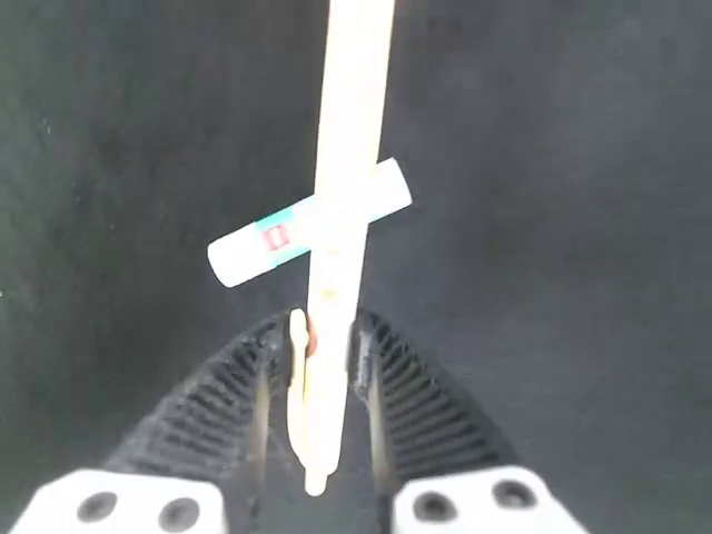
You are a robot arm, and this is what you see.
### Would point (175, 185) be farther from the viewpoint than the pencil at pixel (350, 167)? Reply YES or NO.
YES

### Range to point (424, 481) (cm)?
8.3

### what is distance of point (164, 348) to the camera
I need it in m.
0.221

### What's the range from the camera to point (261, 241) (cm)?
20.5

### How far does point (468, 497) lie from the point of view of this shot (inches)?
3.0

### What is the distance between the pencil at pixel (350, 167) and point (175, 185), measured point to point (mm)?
113

